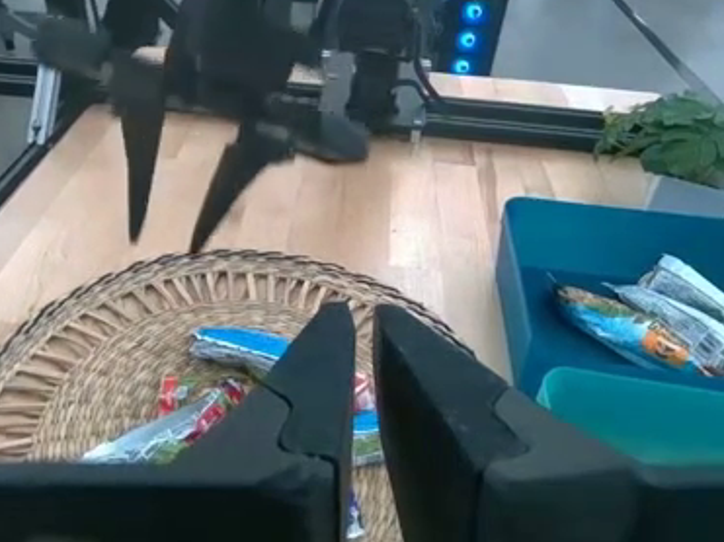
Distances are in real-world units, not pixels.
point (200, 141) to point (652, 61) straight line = 354.2 centimetres
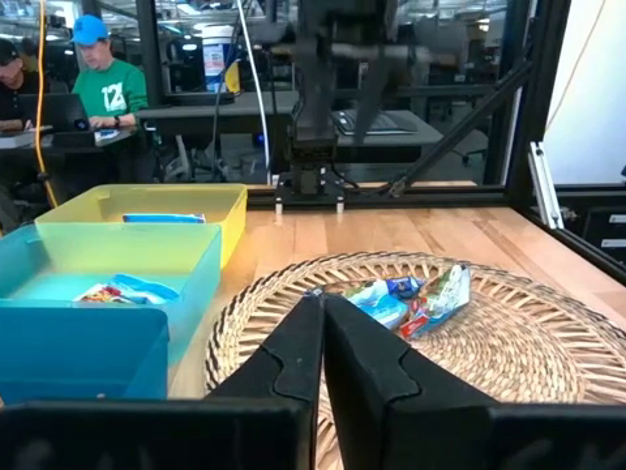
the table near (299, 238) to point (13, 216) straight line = 206.7 centimetres
